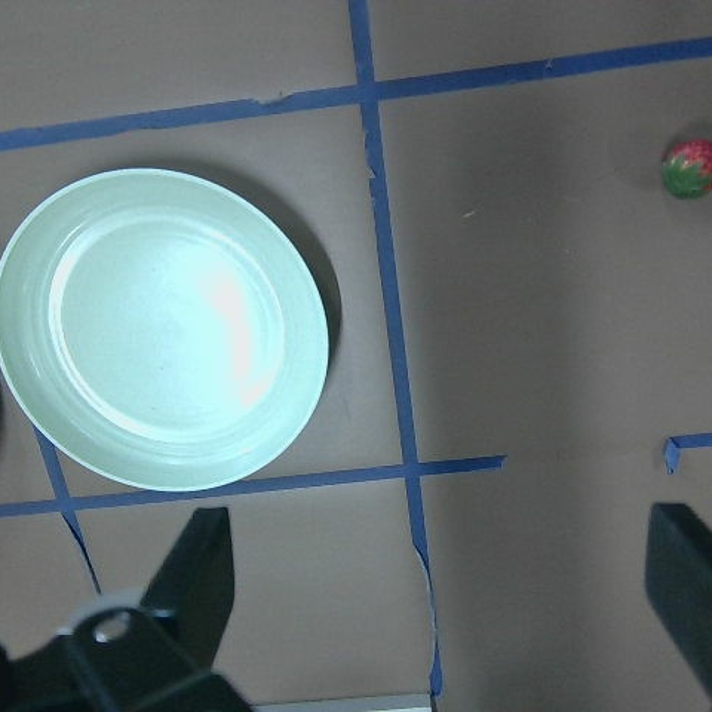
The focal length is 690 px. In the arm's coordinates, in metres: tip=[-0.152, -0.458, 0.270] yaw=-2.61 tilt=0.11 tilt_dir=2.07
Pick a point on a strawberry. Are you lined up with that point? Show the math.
Strawberry: at (694, 163)
Spot straight below the gripper: (418, 278)
Offset right in the image ≈ 0.146 m
Offset up in the image ≈ 0.065 m
Image right, in the arm's axes = (cos(yaw), sin(yaw)) = (cos(-2.61), sin(-2.61)) = (-0.862, -0.507)
Image up, in the arm's axes = (-sin(yaw), cos(yaw)) = (0.507, -0.862)
Move = offset right × image right + offset up × image up = 0.146 × (-0.862, -0.507) + 0.065 × (0.507, -0.862) = (-0.093, -0.130) m
Goal = tip + move = (-0.152, -0.458) + (-0.093, -0.130) = (-0.245, -0.588) m
Length of the move = √((-0.093)² + (-0.130)²) = 0.160 m
Lined up (within 0.02 m)? 0.160 ≥ 0.02, so no
